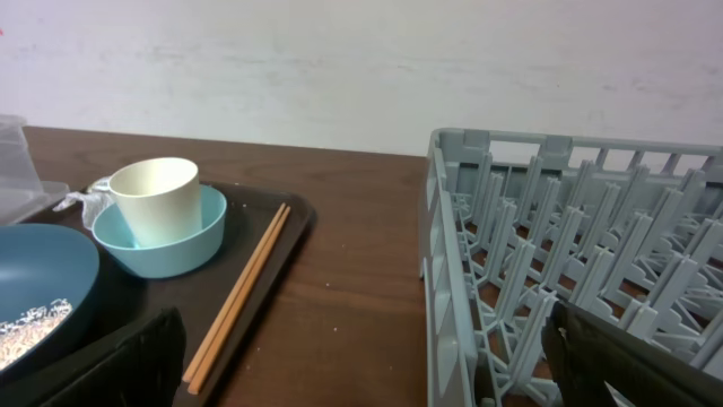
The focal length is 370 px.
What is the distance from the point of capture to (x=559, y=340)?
0.277ft

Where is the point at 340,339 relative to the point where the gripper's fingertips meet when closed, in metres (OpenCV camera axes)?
(-0.014, 0.076, 0.200)

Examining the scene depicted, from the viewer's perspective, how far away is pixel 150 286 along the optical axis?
1.093 feet

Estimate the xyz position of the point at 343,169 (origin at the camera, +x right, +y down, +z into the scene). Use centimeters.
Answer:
(-2.2, -5.0, 56.5)

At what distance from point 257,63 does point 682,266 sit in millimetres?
568

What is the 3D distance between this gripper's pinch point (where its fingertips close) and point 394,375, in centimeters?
19.9

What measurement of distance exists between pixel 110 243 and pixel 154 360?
11.83 inches

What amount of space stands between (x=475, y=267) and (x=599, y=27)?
0.387m

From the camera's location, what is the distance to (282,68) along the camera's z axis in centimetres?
57.5

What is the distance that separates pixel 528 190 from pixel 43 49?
79.5cm

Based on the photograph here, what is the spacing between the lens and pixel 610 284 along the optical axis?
319 millimetres

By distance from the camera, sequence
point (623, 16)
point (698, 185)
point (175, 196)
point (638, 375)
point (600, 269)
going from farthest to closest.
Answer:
point (623, 16), point (698, 185), point (175, 196), point (600, 269), point (638, 375)

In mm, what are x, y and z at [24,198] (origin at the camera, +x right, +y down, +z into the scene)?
(-407, -4, 442)

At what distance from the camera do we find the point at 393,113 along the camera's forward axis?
1.921ft

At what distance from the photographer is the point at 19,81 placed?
65.1 cm

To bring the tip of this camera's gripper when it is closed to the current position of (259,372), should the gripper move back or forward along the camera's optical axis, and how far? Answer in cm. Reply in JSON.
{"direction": "forward", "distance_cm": 17.3}

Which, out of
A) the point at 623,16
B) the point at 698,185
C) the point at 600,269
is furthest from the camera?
the point at 623,16

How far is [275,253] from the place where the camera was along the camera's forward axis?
0.381 m

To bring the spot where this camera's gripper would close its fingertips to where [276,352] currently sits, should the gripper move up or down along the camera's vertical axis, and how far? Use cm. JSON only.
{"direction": "down", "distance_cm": 8.2}

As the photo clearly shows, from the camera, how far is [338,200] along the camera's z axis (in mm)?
483

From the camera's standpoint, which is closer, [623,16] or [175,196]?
[175,196]

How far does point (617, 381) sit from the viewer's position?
0.215ft

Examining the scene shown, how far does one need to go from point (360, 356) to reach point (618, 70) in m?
0.523

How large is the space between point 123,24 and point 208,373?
1.890 ft

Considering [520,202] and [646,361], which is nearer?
[646,361]

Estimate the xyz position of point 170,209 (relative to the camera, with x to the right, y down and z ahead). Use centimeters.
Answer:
(-16.4, 0.7, 31.8)

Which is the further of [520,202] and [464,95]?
[464,95]
